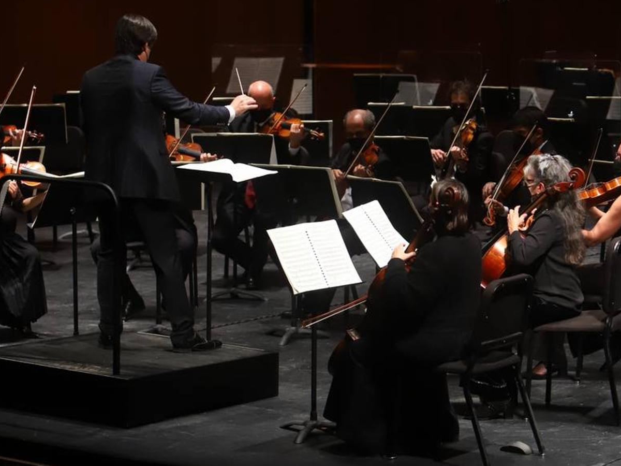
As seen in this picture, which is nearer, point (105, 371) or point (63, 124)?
point (105, 371)

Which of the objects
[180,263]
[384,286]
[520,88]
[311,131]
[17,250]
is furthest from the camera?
[520,88]

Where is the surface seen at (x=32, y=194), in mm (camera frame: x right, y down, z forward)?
(-1490, -207, 13114)

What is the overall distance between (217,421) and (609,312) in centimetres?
162

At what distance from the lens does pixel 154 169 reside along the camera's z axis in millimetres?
9799

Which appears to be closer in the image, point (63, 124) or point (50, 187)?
point (50, 187)

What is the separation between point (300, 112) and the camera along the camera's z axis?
23250mm

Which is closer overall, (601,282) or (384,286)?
(384,286)

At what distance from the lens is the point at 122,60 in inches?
387

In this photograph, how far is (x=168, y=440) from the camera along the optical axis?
917cm

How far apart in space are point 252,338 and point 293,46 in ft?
36.6

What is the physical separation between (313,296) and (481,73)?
10801 millimetres

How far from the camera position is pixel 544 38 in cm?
2359

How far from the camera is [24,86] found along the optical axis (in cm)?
2224

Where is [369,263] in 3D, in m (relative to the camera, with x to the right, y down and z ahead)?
(0.40, 0.20, 16.51)

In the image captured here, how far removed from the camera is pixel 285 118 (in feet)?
49.4

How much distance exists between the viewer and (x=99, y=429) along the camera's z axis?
9.46 meters

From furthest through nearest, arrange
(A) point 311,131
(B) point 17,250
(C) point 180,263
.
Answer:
(A) point 311,131 → (B) point 17,250 → (C) point 180,263

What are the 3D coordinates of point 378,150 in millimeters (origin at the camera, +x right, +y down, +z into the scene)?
(395, -479, 14171)

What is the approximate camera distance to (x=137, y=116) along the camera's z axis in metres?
9.78

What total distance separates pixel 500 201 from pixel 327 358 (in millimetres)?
1804

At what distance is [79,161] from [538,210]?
7.84 meters

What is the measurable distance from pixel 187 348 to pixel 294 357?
62.3 inches
